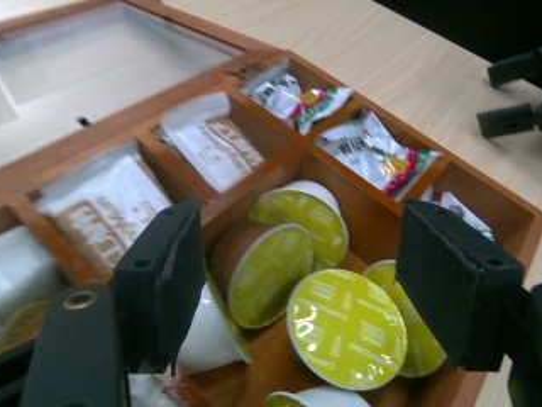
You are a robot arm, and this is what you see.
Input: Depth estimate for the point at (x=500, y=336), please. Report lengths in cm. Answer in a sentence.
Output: Measured from the camera, the point at (x=500, y=336) is 6.9 cm away.
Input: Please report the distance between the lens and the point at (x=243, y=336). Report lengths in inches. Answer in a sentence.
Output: The z-distance from the camera to the point at (x=243, y=336) is 6.7 in.
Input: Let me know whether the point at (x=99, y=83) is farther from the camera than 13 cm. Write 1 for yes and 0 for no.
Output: 1
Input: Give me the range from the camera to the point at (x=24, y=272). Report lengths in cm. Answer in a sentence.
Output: The camera is separated from the point at (x=24, y=272) by 14.4 cm.
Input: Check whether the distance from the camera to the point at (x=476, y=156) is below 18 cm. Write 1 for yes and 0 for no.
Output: 0
